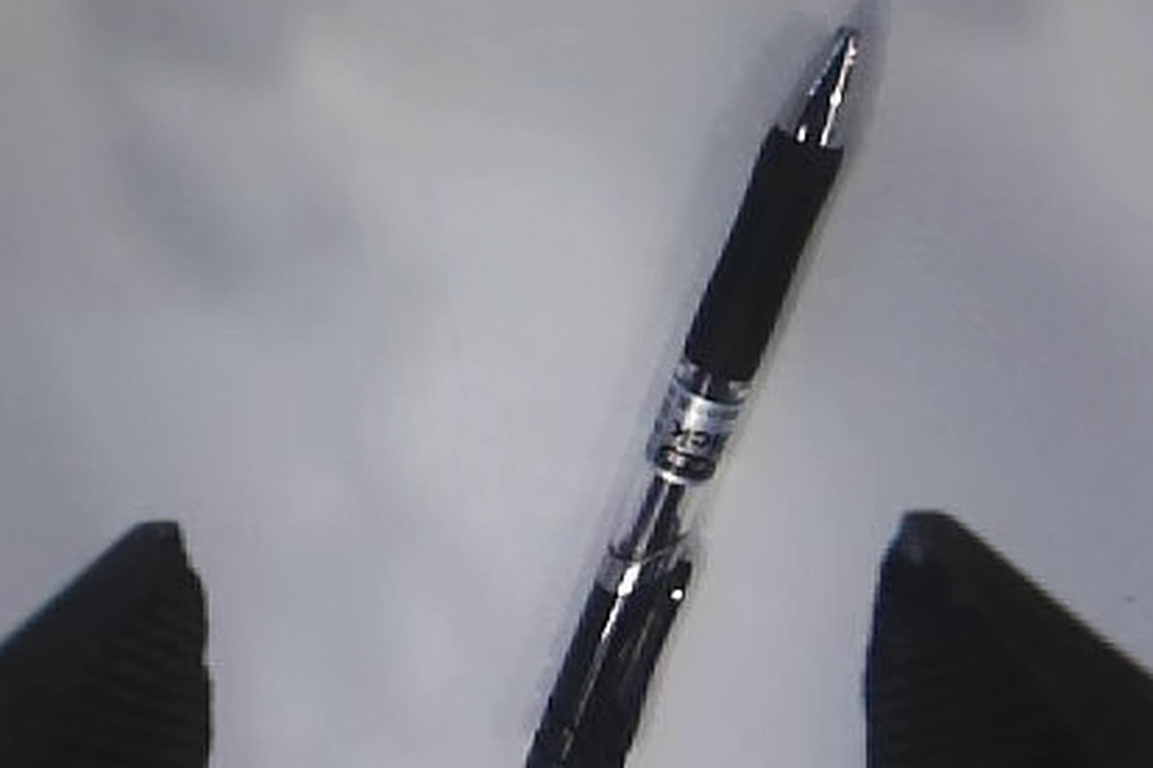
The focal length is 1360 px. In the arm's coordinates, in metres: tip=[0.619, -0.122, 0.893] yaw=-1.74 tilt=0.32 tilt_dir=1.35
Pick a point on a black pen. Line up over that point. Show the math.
Black pen: at (641, 574)
Spot straight below the gripper: (720, 193)
Offset right in the image ~ -0.006 m
Offset up in the image ~ -0.060 m
Image right, in the arm's axes = (cos(yaw), sin(yaw)) = (cos(-1.74), sin(-1.74)) = (-0.168, -0.986)
Image up, in the arm's axes = (-sin(yaw), cos(yaw)) = (0.986, -0.168)
Move = offset right * image right + offset up * image up = -0.006 * (-0.168, -0.986) + (-0.060) * (0.986, -0.168) = (-0.058, 0.016) m
Target = tip + move = (0.619, -0.122) + (-0.058, 0.016) = (0.561, -0.106) m
Distance to move = sqrt((-0.058)**2 + 0.016**2) = 0.060 m
Lined up to begin with (within 0.02 m)? 0.060 >= 0.02, so no
